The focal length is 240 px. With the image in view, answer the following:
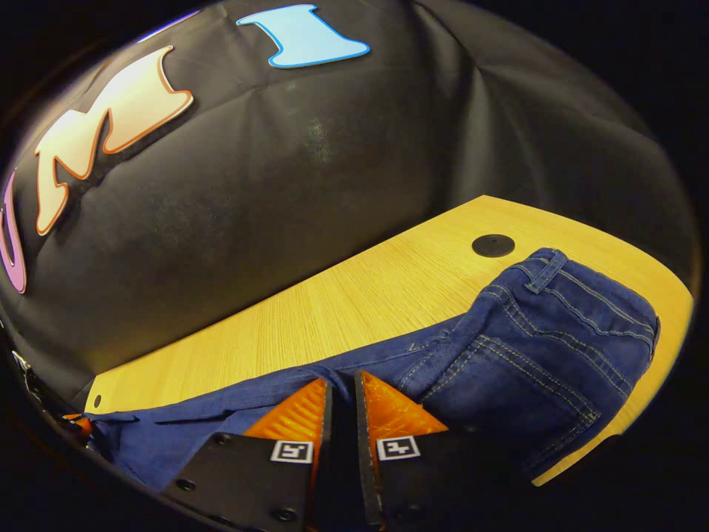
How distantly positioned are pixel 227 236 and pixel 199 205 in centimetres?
7.0

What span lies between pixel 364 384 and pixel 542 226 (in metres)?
0.301

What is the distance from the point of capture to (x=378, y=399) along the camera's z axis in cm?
10.0

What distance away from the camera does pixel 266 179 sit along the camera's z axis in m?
0.303

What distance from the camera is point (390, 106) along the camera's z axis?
0.309m

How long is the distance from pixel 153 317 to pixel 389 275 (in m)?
0.420

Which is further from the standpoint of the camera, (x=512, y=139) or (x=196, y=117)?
(x=512, y=139)

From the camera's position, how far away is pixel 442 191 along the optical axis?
41.1 cm

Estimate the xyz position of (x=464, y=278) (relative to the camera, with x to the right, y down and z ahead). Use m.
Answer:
(0.106, 0.013, 0.211)

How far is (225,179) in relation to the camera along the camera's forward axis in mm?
280

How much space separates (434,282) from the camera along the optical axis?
22.3 centimetres

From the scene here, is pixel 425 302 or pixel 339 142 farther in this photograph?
pixel 339 142

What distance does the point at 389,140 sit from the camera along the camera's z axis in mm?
337

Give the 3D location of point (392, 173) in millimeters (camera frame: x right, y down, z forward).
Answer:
(65, -175, 365)

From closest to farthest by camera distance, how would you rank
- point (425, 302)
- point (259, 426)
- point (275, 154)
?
point (259, 426), point (425, 302), point (275, 154)

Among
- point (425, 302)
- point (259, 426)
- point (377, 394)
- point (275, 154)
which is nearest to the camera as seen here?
point (259, 426)

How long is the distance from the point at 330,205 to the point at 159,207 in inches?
10.67

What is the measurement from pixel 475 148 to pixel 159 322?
73.8cm

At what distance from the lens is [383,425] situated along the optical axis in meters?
0.077

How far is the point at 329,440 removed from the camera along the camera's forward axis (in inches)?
2.58

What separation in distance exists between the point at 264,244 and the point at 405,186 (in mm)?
256

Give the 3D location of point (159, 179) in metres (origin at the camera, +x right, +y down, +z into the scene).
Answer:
(-0.285, -0.150, 0.239)
